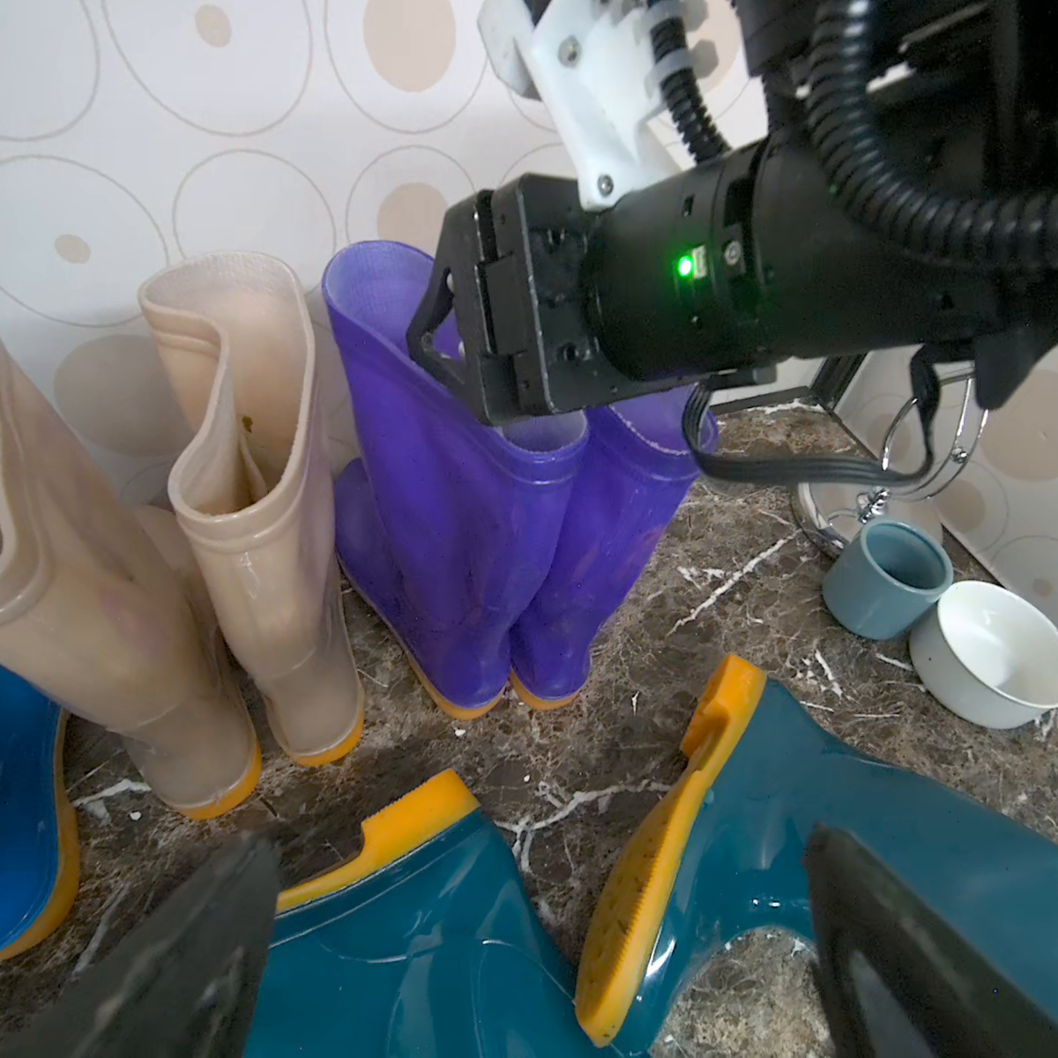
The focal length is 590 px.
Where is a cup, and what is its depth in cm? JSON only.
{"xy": [885, 579], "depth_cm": 47.1}
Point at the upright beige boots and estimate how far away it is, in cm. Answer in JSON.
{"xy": [48, 548], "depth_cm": 18.8}
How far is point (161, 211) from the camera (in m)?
0.39
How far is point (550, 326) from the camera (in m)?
0.17
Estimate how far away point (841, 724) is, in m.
0.47
